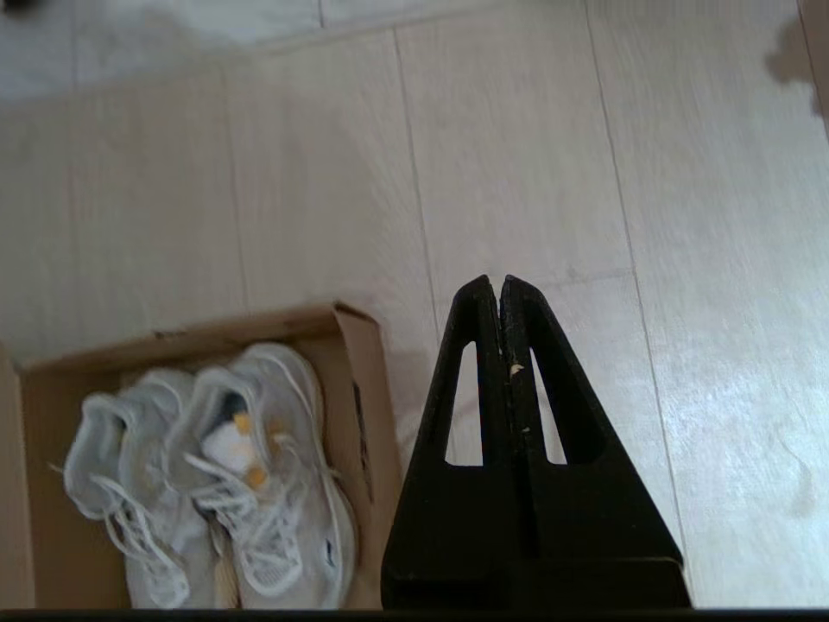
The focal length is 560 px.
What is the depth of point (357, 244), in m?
0.595
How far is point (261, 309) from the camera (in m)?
0.594
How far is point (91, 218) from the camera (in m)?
0.644
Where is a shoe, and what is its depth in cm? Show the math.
Location: (243, 446)
Endpoints: (196, 502), (329, 468)
Span in the image = √((329 − 196)² + (502 − 468)²) = 137 px
Actual span ≈ 11.4 cm
Depth = focal length × actual span / span in the image = 560 × 11.4 / 137 = 46.6 cm
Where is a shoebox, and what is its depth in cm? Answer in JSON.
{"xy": [5, 551], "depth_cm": 50.7}
